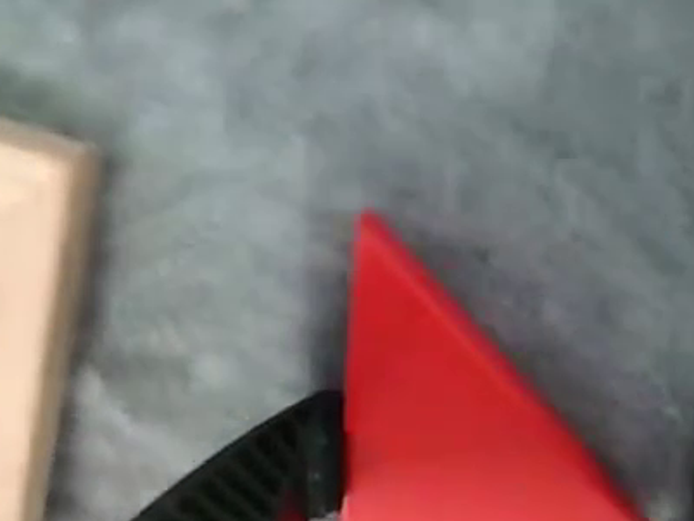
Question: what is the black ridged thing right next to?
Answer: it's right next to the red pointed piece.

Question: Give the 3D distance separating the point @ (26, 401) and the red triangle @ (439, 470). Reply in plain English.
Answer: Somewhere around 0.059 meters.

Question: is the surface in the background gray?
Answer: yes, the background surface is a mottled gray.

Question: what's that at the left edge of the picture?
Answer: it's a light tan piece with straight edges that looks like wood, only partly in view.

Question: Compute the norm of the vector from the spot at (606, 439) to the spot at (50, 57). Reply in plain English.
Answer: I'd say 0.093 meters.

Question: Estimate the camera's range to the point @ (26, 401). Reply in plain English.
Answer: Approximately 0.111 meters.

